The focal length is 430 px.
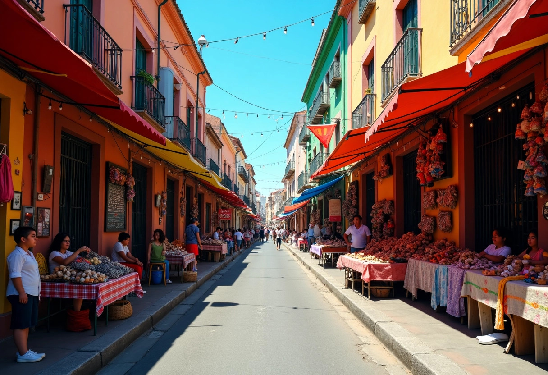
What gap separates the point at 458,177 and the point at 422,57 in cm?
322

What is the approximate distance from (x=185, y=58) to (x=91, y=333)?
13942 mm

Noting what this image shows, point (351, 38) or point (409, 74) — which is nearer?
point (409, 74)

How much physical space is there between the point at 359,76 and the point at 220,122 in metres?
21.1

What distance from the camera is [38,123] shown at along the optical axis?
6398 millimetres

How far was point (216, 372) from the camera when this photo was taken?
15.5 ft

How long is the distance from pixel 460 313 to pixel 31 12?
726 cm

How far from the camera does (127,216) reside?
1095 centimetres

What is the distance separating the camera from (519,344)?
4.77 meters

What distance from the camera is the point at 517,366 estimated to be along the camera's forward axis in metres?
4.40

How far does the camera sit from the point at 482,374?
414 cm

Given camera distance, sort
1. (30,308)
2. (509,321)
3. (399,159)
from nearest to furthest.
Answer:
(30,308), (509,321), (399,159)

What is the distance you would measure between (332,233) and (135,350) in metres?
16.2

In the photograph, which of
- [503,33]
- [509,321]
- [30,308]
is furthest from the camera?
[509,321]

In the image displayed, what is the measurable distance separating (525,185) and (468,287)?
1692mm

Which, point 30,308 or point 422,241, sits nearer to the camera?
point 30,308

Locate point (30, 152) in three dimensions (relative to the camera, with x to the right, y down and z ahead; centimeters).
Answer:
(-357, -51, 628)

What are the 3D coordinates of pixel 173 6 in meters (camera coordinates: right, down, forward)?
(-3.42, -6.20, 14.64)

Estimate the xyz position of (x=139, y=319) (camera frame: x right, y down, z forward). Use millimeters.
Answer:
(-2116, 2080, 6742)

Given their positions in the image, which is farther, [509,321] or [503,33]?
[509,321]

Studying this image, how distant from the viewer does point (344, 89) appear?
18.0m

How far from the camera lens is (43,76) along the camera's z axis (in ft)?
19.8

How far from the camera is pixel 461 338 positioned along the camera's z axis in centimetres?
552
